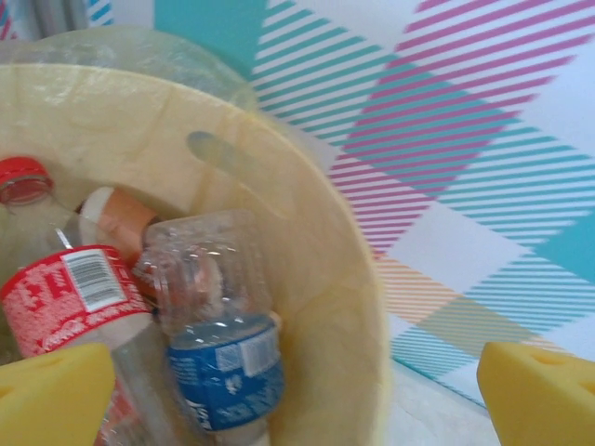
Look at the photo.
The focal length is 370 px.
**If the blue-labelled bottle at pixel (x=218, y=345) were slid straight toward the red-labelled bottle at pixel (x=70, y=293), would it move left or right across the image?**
Left.

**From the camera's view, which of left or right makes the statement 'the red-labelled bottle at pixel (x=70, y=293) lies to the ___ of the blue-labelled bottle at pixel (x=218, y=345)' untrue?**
Right.

